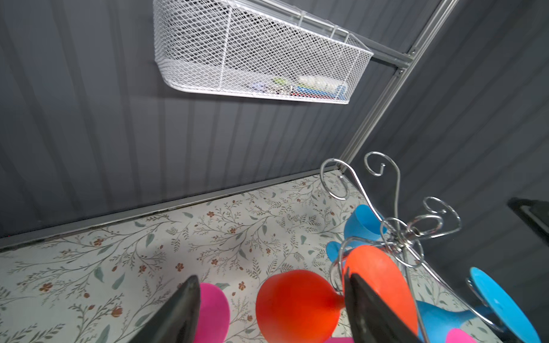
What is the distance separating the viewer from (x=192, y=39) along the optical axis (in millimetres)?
239

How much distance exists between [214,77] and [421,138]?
0.743 m

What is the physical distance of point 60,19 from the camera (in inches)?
10.08

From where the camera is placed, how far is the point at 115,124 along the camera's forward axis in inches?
14.58

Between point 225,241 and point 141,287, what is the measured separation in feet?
0.617

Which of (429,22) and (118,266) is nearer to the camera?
(118,266)

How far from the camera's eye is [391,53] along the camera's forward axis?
24.33 inches

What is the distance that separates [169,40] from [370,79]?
2.143 ft

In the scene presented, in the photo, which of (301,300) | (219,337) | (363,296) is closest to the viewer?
(363,296)

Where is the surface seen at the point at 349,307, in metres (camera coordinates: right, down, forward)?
(0.033, 0.057, 0.090)

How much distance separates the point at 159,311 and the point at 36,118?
0.423 meters

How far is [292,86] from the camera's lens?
387mm

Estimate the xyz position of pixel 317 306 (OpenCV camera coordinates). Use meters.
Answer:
(0.044, 0.128, 0.206)

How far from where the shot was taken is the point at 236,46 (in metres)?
0.268

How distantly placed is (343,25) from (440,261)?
79.0 centimetres

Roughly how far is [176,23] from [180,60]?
0.037m

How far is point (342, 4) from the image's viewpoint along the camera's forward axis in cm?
44.5

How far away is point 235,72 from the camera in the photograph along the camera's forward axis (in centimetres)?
29.3

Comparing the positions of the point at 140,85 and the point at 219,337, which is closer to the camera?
the point at 219,337

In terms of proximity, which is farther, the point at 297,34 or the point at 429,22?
the point at 429,22

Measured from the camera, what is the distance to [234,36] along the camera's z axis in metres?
0.257

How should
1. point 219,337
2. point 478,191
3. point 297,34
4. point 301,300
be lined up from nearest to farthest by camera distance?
point 301,300, point 219,337, point 297,34, point 478,191

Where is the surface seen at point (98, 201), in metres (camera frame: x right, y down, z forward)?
(-0.400, 0.064, 0.456)
